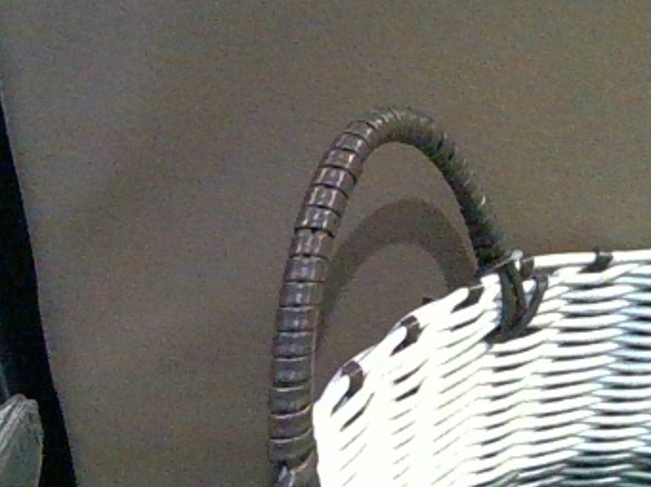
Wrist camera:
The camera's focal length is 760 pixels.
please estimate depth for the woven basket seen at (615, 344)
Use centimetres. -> 33.9 centimetres
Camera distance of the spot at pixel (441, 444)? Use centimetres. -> 31.2 centimetres
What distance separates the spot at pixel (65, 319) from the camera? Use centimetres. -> 34.7 centimetres
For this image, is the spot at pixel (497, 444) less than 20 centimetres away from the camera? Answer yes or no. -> No
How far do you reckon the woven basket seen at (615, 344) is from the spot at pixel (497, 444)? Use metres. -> 0.068 metres
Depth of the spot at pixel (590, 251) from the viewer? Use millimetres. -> 333 millimetres
